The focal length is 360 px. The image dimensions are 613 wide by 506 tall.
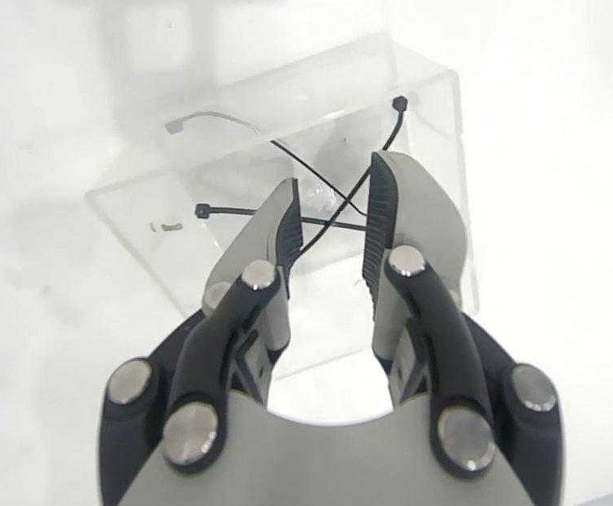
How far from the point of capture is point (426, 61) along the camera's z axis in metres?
0.113

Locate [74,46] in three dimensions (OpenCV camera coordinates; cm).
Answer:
(-6.8, -6.1, 10.0)

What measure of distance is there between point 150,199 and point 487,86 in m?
0.134

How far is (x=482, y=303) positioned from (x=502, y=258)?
0.033m

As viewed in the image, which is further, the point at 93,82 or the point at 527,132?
the point at 527,132

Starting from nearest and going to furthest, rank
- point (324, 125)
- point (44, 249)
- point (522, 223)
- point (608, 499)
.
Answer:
1. point (324, 125)
2. point (44, 249)
3. point (522, 223)
4. point (608, 499)

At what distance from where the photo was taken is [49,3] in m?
0.092

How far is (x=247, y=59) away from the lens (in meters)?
0.107

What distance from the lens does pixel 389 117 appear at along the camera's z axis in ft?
0.412

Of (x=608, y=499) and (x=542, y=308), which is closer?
(x=542, y=308)

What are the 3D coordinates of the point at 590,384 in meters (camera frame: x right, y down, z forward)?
(0.218, 0.097, 0.287)

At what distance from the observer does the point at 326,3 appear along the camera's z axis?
0.321ft

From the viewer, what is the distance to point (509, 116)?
130 millimetres

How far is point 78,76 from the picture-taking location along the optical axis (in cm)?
10.6

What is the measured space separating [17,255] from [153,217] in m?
0.052

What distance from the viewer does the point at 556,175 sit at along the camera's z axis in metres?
0.153

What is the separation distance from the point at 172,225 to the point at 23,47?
72 millimetres

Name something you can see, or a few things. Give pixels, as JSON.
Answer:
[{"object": "clear box", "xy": [267, 102]}]
